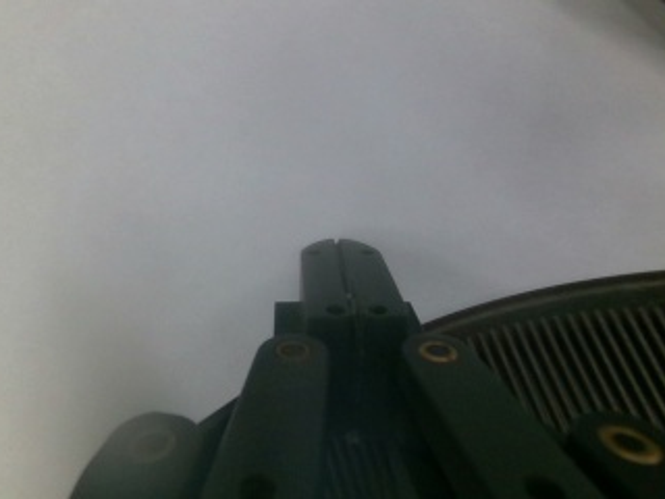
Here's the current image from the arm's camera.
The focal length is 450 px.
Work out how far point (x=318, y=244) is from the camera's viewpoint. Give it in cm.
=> 11.6 cm
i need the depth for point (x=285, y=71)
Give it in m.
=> 0.131 m
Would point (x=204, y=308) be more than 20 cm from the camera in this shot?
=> no
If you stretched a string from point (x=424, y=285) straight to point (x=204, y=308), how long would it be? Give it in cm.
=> 5.6 cm
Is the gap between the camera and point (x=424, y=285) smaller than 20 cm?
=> yes
